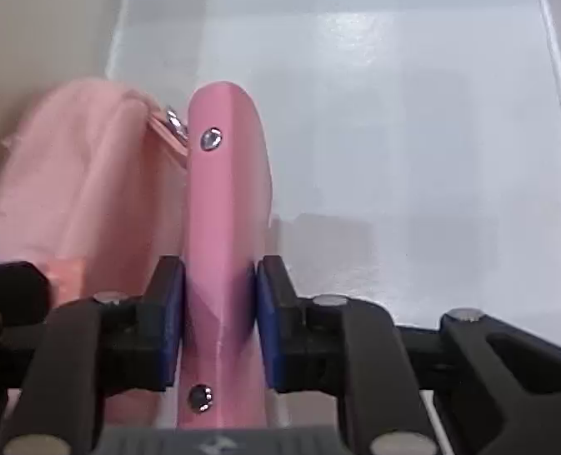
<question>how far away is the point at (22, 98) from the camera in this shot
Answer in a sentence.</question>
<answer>The camera sees the point at (22, 98) at a depth of 18.9 centimetres.</answer>
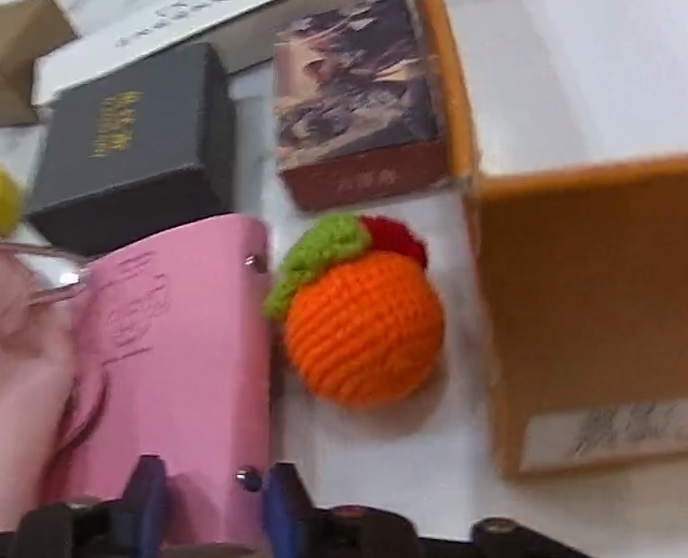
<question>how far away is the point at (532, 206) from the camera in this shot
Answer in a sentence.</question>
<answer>The camera sees the point at (532, 206) at a depth of 7.4 centimetres.</answer>
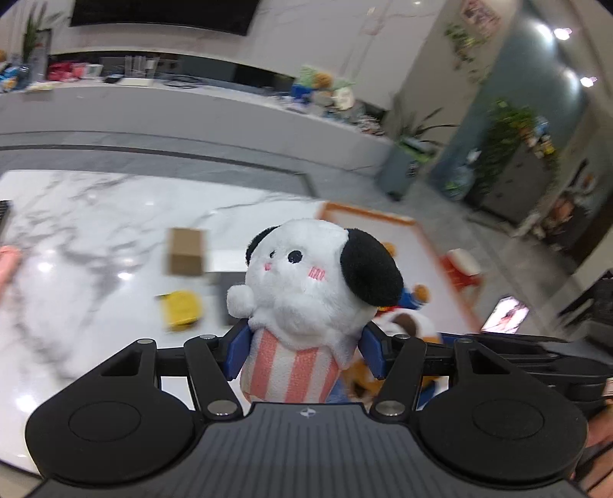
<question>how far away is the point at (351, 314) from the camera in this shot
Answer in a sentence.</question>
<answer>The camera sees the point at (351, 314) at a depth of 11.4 centimetres.</answer>
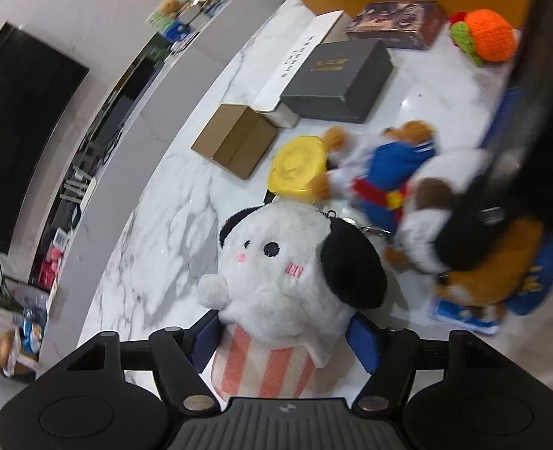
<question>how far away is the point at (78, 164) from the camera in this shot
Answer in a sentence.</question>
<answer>The camera sees the point at (78, 164) at a depth of 139.6 centimetres.</answer>
